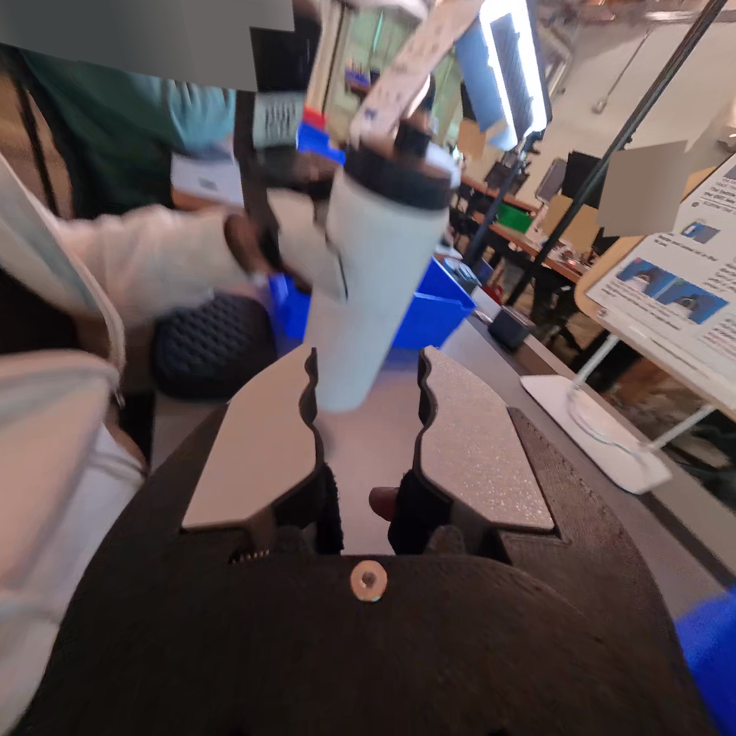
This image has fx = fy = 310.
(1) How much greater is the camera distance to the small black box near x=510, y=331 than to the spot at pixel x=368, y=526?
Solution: Estimated 37 centimeters.
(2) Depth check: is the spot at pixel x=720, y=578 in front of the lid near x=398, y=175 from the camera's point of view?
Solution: no
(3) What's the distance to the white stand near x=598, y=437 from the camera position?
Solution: I'd estimate 50 centimeters.
